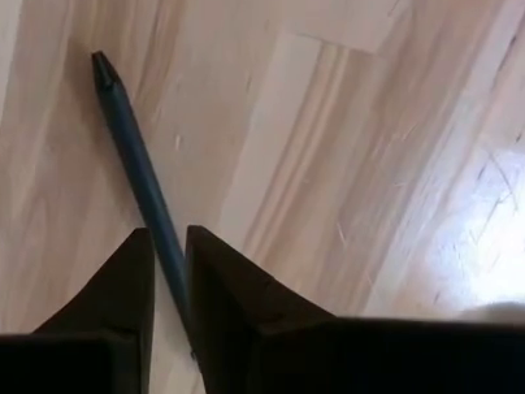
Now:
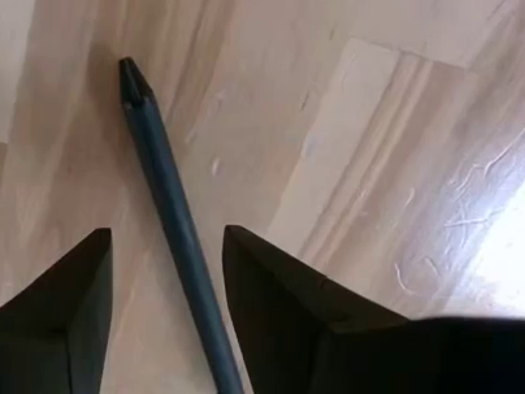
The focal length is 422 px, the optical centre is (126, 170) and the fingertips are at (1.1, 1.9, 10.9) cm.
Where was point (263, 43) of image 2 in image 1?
[210, 36]
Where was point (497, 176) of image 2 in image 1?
[412, 144]
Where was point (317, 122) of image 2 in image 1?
[261, 101]
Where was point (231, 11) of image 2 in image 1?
[183, 9]
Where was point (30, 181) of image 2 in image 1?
[20, 160]
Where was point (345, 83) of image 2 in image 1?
[280, 68]
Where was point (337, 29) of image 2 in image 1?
[271, 20]
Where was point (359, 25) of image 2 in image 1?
[286, 19]
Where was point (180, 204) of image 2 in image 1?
[151, 181]
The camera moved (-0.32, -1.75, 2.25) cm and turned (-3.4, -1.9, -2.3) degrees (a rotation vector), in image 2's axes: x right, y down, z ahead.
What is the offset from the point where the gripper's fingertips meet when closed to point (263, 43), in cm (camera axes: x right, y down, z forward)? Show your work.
Match in image 1: (210, 36)
Lens distortion: small
With the camera's turn undone = (210, 36) rotated by (3.4, 1.9, 2.3) degrees = (233, 11)
Parallax in y = 11 - 43 = -32 px
Pixels from centre = 11 - 170 = -159 px
Depth = (focal length × move down - pixels from centre × move ahead) / parallax = (422 × (-1.75) - (-159) × 2.25) / (-32) = (-738.5 - (-357.75)) / (-32) = -380.75 / (-32) = 11.9 cm
Right of the camera = (x - centre x) × depth / focal length = (263 - 126) × 11.9 / 422 = 3.9 cm
Down from the camera = (y - centre y) × depth / focal length = (43 - 170) × 11.9 / 422 = -3.6 cm
Offset = (right, down, depth) - fingertips = (3.9, -3.6, 11.9) - (1.1, 1.9, 10.9) = (2.8, -5.5, 1.0) cm
Would the fingertips close on that exact spot? no
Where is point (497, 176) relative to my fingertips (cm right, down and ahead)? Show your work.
Match in image 1: (412, 144)
Lens distortion: small
With the camera's turn undone = (412, 144) rotated by (3.4, 1.9, 2.3) degrees = (436, 130)
Parallax in x = 436 - 497 = -61 px
Pixels from centre = 436 - 126 = 310 px
Depth = (focal length × move right - pixels from centre × move ahead) / parallax = (422 × (-0.32) - 310 × 2.25) / (-61) = (-135.04 - 697.5) / (-61) = -832.54 / (-61) = 13.6 cm
Right of the camera ≈ 12.1 cm
Down from the camera ≈ 0.2 cm
Offset = (right, down, depth) - fingertips = (12.1, 0.2, 13.6) - (1.1, 1.9, 10.9) = (11.0, -1.7, 2.7) cm
Would the fingertips close on that exact spot? no
